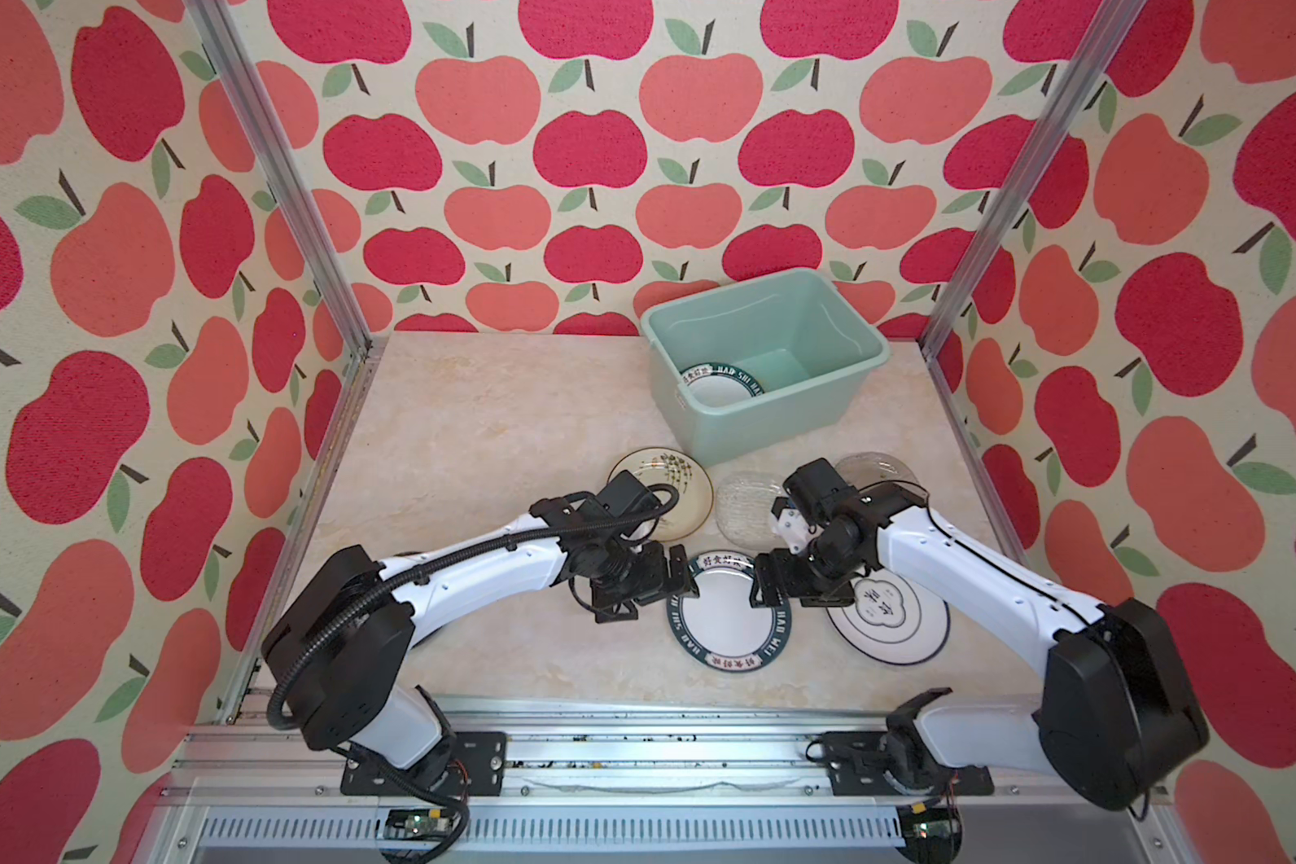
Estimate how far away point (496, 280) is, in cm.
116.2
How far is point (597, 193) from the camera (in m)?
1.030
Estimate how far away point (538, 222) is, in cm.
106.6
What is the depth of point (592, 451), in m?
1.065
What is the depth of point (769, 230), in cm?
108.3
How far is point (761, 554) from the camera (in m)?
0.783
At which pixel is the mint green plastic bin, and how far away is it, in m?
(763, 365), 1.154 m
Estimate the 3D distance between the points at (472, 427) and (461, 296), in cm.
27.6
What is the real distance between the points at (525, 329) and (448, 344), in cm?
16.0
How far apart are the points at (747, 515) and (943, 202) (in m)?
0.643
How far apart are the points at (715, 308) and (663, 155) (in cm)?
27.3
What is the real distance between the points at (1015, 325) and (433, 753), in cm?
107.5
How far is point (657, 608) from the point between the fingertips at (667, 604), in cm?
8.4
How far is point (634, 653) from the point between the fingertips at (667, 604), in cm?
9.9
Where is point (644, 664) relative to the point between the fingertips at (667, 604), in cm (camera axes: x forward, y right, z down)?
2.4, -3.0, 9.2
